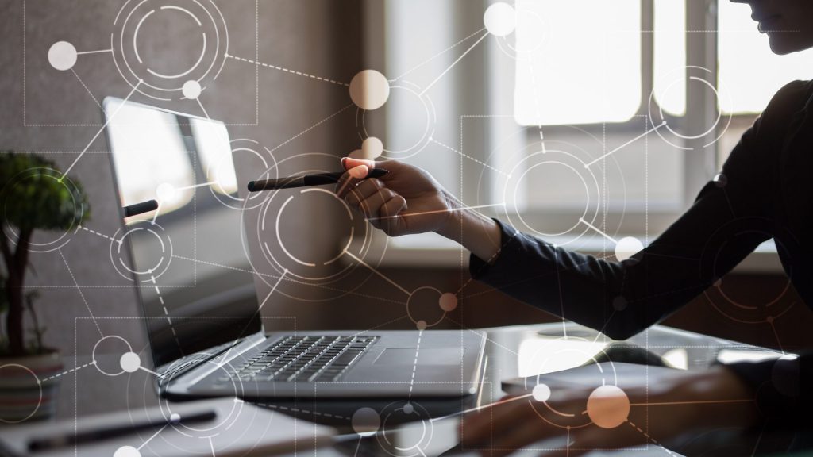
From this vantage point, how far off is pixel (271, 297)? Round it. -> 62 cm
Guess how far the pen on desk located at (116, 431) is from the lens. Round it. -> 57 cm
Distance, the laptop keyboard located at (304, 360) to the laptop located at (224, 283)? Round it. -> 11 cm
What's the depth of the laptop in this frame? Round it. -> 62 cm
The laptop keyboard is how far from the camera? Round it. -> 60 cm
